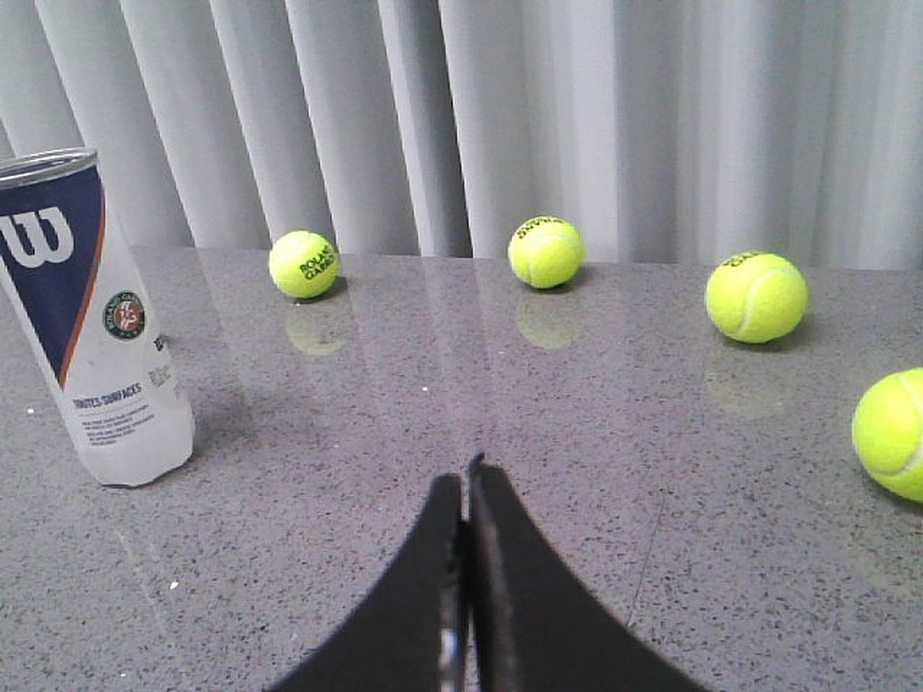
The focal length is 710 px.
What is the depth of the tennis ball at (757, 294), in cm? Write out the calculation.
Actual span ≈ 6.3 cm
Edge pixels: (757, 253), (757, 342)
Span in the image = 342 - 253 = 89 px
Depth = focal length · actual span / span in the image = 710 · 6.3 / 89 = 50.3 cm
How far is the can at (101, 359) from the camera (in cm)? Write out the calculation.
Actual span ≈ 21.2 cm
Edge pixels: (26, 157), (147, 482)
Span in the image = √((147 - 26)² + (482 - 157)²) = 347 px
Depth = focal length · actual span / span in the image = 710 · 21.2 / 347 = 43.4 cm
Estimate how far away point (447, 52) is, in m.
0.69
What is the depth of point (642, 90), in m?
0.65
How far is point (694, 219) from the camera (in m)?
0.70
